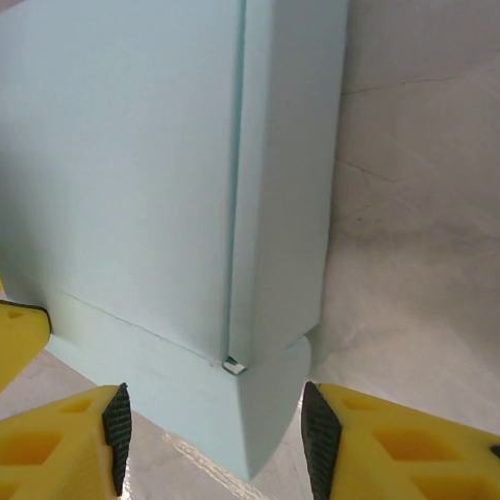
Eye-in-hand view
* **the paper box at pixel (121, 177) offset left or right of the fingertips:** Left: 26 mm
